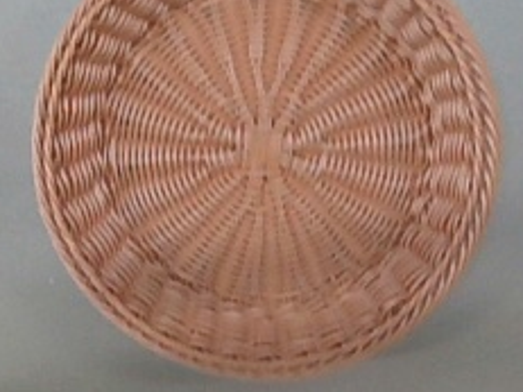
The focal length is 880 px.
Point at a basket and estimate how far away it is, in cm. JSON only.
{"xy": [266, 137], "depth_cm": 59.2}
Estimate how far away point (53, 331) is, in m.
0.641
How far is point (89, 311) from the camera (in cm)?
63.7
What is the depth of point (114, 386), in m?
0.647
